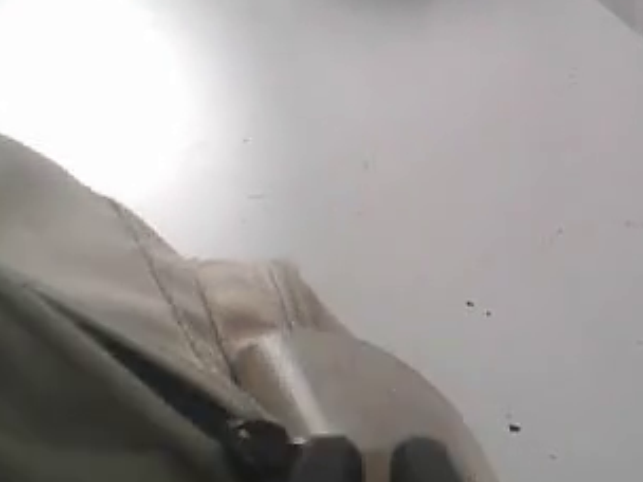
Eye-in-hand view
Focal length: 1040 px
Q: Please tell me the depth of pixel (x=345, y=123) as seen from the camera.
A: 66.6 centimeters.
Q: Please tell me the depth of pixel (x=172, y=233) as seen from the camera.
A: 58.4 centimeters.
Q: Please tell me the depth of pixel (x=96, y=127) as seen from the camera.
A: 68.8 centimeters.
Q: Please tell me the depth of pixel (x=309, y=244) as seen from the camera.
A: 56.6 centimeters.
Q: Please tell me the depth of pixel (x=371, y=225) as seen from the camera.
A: 57.5 centimeters.
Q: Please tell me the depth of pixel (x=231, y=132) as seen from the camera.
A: 67.1 centimeters.
